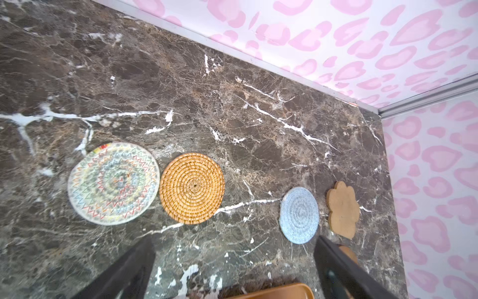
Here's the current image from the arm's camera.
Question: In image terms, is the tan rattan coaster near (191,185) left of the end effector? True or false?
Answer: True.

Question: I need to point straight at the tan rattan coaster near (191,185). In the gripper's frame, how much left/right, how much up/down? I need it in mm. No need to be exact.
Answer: 65mm left, 85mm down.

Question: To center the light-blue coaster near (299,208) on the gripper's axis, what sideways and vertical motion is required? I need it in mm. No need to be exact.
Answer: 145mm right, 175mm down.

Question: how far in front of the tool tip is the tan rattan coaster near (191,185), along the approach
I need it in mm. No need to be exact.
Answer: Around 161mm.

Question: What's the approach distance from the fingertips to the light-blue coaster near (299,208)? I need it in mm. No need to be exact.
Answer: Around 201mm.

